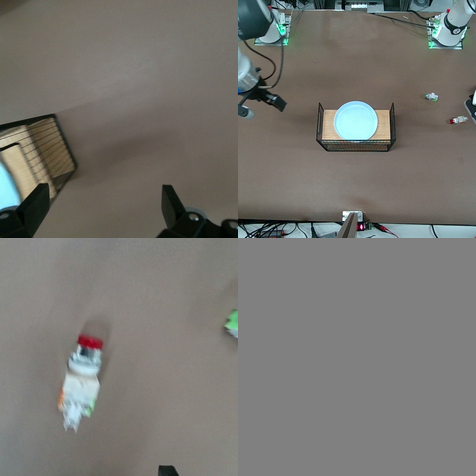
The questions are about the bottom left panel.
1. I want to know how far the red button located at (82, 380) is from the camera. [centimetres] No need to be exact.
27 centimetres.
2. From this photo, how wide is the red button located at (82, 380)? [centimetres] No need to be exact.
Approximately 3 centimetres.
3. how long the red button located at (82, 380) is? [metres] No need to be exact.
My estimate is 0.09 metres.
